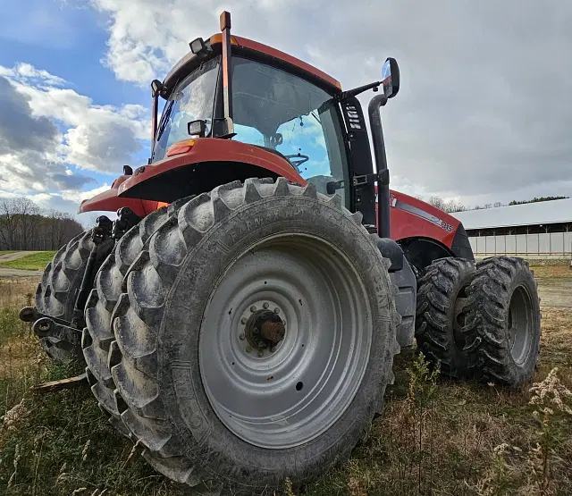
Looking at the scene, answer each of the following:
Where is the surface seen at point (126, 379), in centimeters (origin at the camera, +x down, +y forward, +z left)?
(51, 174, 61)

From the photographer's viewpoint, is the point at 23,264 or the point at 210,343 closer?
the point at 210,343

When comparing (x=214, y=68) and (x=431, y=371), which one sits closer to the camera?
(x=214, y=68)

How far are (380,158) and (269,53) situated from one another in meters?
1.22

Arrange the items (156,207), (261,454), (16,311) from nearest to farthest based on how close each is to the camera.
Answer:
(261,454) → (156,207) → (16,311)

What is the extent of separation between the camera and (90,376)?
2172mm

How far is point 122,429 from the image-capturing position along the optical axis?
6.44 ft

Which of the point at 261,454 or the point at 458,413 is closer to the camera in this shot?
the point at 261,454

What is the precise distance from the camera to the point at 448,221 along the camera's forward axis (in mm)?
4812

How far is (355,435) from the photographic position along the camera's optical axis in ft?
7.41

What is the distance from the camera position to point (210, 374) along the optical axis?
6.66ft

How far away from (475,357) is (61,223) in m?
72.1

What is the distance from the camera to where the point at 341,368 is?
7.91 feet

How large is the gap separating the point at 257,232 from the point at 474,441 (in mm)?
1675

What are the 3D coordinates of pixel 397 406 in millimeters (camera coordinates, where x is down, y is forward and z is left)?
(1057, 3018, -744)

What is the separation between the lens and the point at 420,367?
6.73 ft

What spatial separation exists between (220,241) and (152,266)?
0.29 meters

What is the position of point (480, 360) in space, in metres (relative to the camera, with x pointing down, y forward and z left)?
(0.86, 3.46, -1.49)

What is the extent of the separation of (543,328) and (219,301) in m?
5.77

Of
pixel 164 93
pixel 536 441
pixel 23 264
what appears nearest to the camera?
pixel 536 441

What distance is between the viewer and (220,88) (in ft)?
9.36

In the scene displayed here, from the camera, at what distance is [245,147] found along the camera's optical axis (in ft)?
8.34

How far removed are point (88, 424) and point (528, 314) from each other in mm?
3678
